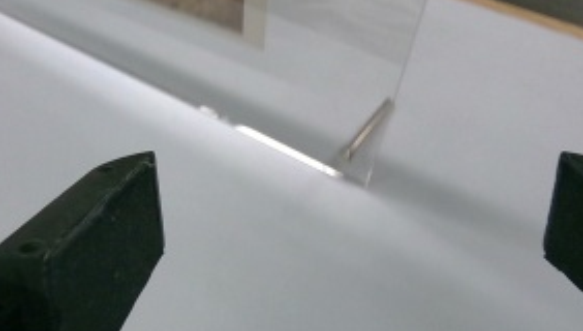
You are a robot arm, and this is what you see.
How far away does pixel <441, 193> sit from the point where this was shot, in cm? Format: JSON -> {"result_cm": 23.7}
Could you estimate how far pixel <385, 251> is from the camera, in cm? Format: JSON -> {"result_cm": 21.4}
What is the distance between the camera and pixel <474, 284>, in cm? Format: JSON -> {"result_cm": 20.5}
